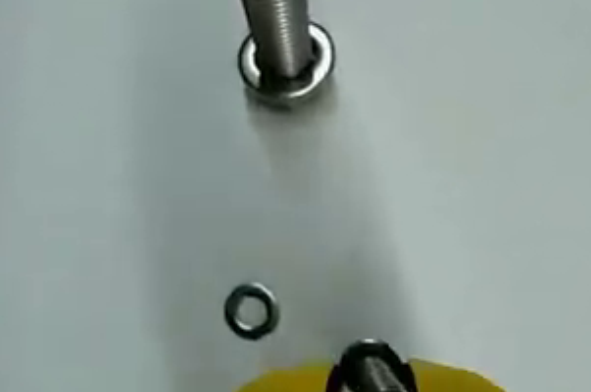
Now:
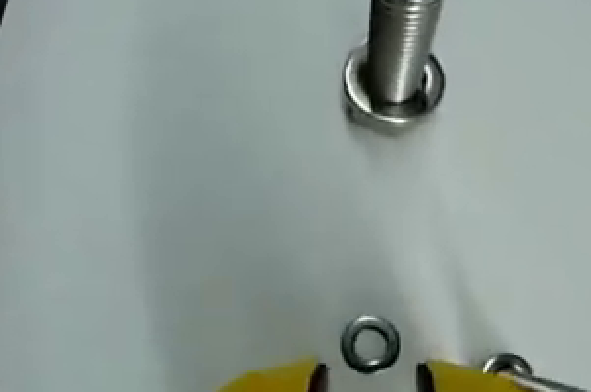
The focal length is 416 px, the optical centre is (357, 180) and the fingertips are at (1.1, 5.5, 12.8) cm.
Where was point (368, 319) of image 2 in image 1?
[250, 286]
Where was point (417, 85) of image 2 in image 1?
[304, 61]
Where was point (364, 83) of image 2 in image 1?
[257, 62]
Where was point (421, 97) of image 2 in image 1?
[309, 72]
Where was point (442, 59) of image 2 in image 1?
[334, 35]
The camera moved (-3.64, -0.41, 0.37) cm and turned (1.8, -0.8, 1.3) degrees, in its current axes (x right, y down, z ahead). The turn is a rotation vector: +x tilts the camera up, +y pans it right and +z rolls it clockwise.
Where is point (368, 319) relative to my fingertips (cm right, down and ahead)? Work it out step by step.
Same point in image 1: (250, 286)
Lens distortion: small
Corrected for the turn = (250, 286) rotated by (-1.8, 0.8, -1.3) degrees = (258, 302)
Disparity in x = 258 - 368 = -110 px
Pixels from centre = 258 - 357 = -99 px
Depth = (focal length * move right - pixels from centre * move ahead) / disparity = (416 * (-3.64) - (-99) * 0.37) / (-110) = (-1514.24 - (-36.63)) / (-110) = -1477.61 / (-110) = 13.4 cm
Right of the camera ≈ 0.4 cm
Down from the camera ≈ 4.7 cm
From the fingertips = (right, down, depth) - fingertips = (0.4, 4.7, 13.4) - (1.1, 5.5, 12.8) = (-0.7, -0.8, 0.6) cm
Would the fingertips close on that exact spot? maybe
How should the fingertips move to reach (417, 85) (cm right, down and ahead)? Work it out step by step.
Same point in image 1: (304, 61)
Lens distortion: small
Corrected for the turn = (304, 61) rotated by (-1.8, 0.8, -1.3) degrees = (308, 76)
Disparity in x = 308 - 417 = -109 px
Pixels from centre = 308 - 357 = -49 px
Depth = (focal length * move right - pixels from centre * move ahead) / disparity = (416 * (-3.64) - (-49) * 0.37) / (-109) = (-1514.24 - (-18.13)) / (-109) = -1496.11 / (-109) = 13.7 cm
Right of the camera = (x - centre x) * depth / focal length = (417 - 357) * 13.7 / 416 = 2.0 cm
Down from the camera = (y - centre y) * depth / focal length = (85 - 180) * 13.7 / 416 = -3.1 cm
From the fingertips = (right, down, depth) - fingertips = (2.0, -3.1, 13.7) - (1.1, 5.5, 12.8) = (0.9, -8.6, 0.9) cm
Would the fingertips close on that exact spot? no
